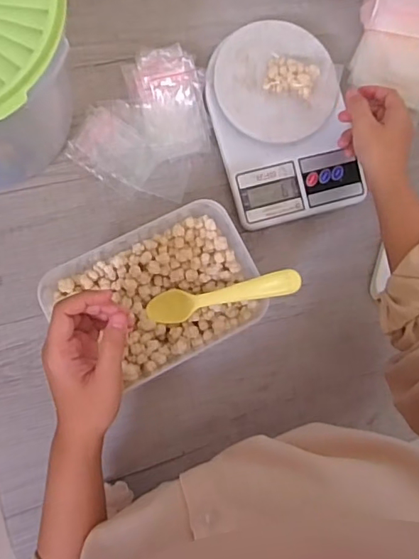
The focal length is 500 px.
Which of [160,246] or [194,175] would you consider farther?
[194,175]

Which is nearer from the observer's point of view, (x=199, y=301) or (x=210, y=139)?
(x=199, y=301)

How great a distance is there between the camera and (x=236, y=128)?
0.536m

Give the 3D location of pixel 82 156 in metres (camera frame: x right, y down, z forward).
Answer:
(-0.136, -0.131, 0.543)

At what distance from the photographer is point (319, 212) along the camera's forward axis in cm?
55.9

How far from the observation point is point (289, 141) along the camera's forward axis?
542 mm

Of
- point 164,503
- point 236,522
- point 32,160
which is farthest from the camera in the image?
point 32,160

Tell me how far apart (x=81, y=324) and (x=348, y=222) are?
324 millimetres

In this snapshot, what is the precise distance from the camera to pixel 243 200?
21.41 inches

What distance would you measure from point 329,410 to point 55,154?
403 millimetres

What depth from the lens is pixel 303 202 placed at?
55.5cm

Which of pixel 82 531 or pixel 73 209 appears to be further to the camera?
pixel 73 209

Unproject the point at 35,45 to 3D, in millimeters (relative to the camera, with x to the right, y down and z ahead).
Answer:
(-122, -165, 361)

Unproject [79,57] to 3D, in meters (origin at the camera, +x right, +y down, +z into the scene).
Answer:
(-0.141, -0.241, 0.555)

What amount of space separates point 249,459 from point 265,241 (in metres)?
0.263

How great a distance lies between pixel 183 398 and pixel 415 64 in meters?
0.456

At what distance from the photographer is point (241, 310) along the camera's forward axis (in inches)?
19.14

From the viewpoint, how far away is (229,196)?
1.827 feet

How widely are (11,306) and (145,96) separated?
264 mm

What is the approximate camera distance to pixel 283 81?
53.2cm

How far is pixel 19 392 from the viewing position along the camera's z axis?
507 millimetres

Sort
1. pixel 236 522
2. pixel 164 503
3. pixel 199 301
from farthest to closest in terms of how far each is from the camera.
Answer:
pixel 199 301 > pixel 164 503 > pixel 236 522

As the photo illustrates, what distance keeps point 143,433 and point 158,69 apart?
38.2cm
